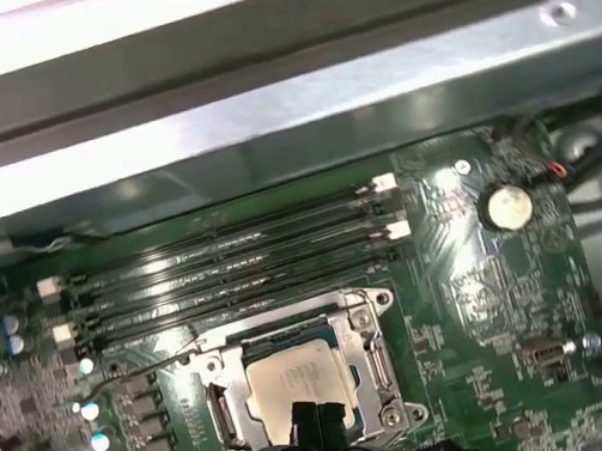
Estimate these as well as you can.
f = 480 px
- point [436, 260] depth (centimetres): 22
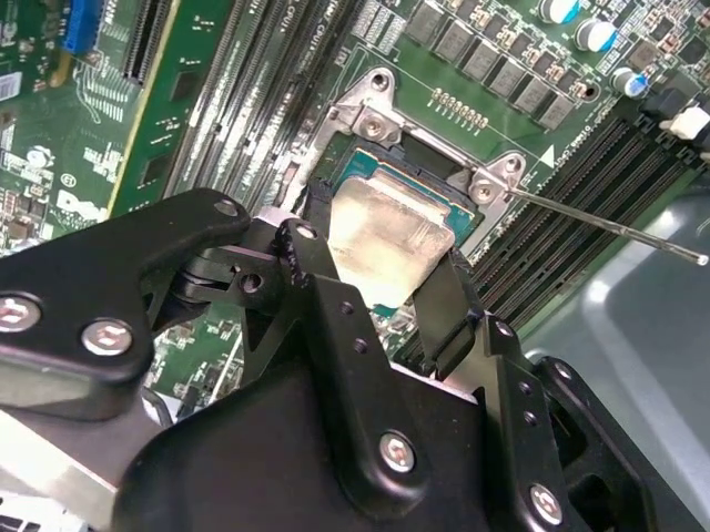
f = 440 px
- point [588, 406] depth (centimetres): 10
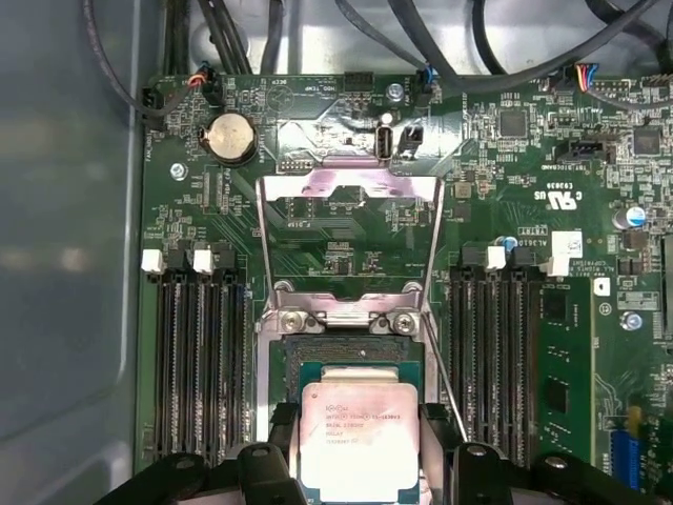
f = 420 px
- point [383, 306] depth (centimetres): 17
